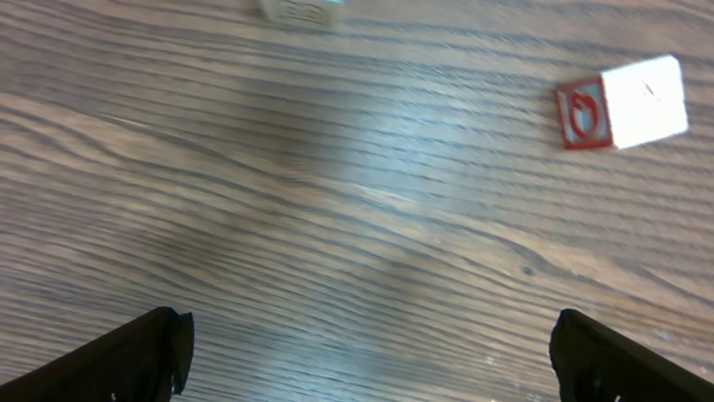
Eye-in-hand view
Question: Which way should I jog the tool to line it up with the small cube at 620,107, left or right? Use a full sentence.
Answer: Relative to the end effector, the small cube at 620,107 falls on the right.

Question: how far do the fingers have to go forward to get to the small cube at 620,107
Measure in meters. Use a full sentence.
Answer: Counting only the direction the gripper points, the small cube at 620,107 is ahead of the jaw tips by 0.069 metres.

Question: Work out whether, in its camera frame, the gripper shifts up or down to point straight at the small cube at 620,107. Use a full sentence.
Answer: For the jaws to point directly at the small cube at 620,107, the camera frame direction is up.

